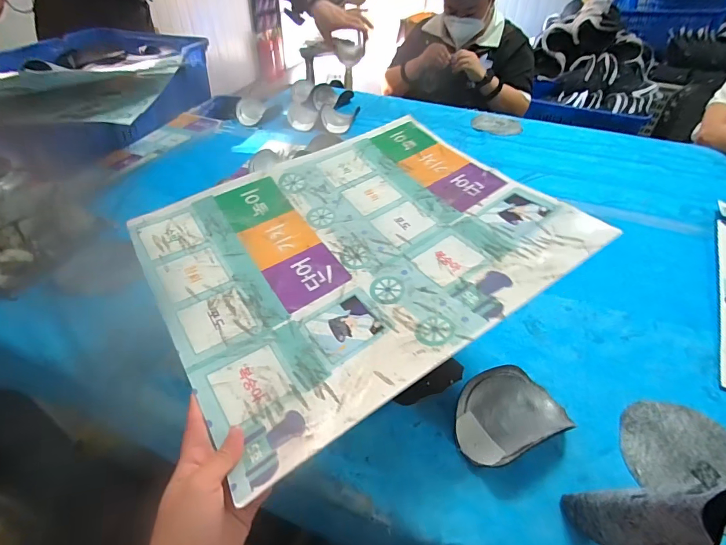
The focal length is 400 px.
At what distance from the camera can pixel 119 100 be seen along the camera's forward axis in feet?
2.720

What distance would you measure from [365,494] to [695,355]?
0.514 m

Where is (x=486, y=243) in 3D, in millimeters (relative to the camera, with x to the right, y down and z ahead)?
(149, -35, 483)

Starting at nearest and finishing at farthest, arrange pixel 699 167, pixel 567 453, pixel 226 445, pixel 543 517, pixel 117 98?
pixel 226 445 → pixel 543 517 → pixel 567 453 → pixel 117 98 → pixel 699 167

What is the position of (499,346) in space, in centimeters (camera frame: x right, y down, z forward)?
(19.9, 10.8, 58.3)

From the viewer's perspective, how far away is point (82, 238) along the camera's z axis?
0.733 m

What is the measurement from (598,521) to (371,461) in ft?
0.746

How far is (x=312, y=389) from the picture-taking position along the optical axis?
0.390 metres

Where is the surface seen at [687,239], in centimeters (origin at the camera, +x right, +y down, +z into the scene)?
(65.4, -6.6, 80.6)

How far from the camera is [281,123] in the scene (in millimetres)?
1151

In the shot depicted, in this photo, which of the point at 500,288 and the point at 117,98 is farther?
the point at 117,98

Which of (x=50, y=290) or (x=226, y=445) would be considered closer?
(x=226, y=445)

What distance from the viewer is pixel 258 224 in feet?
1.754

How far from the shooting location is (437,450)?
18.02 inches

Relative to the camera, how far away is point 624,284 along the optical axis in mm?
691

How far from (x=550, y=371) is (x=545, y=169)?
63.0cm

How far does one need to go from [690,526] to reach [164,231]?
1.967 ft

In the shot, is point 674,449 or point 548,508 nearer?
point 548,508

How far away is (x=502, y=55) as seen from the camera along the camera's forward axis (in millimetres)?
1429

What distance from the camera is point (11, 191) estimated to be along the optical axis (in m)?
0.670

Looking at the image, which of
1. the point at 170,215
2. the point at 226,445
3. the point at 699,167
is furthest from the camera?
the point at 699,167

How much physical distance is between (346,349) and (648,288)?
1.877ft

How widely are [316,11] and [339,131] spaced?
0.344 metres
